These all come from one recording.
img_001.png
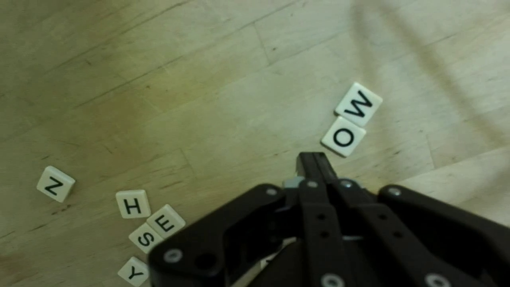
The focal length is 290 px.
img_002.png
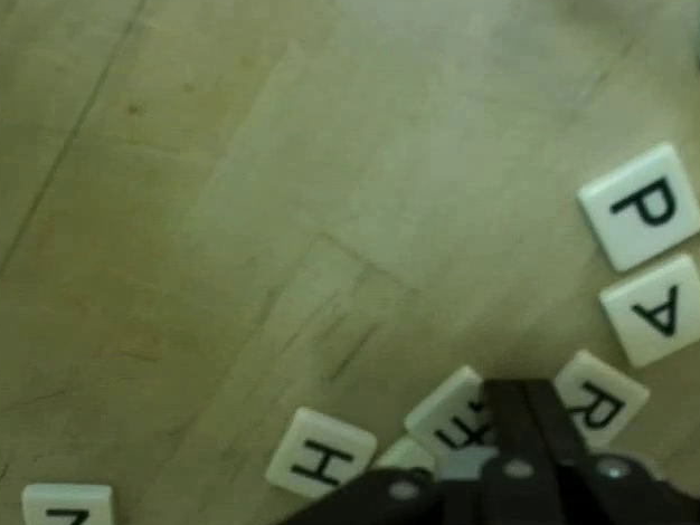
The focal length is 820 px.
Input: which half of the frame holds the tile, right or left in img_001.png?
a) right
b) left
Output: b) left
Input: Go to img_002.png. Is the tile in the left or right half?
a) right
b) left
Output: a) right
